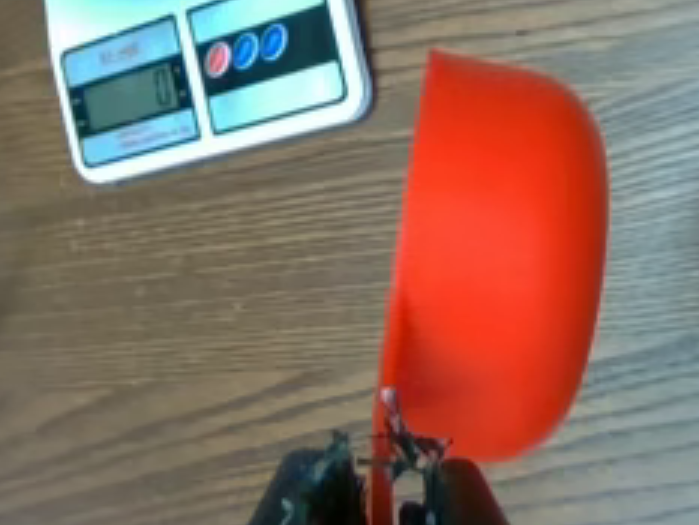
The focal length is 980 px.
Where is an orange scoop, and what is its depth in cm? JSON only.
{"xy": [502, 220], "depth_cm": 12.3}
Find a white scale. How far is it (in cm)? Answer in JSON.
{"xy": [211, 55], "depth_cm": 41.4}
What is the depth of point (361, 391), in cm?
39.8
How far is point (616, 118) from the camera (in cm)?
35.9
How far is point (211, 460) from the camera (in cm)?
42.6
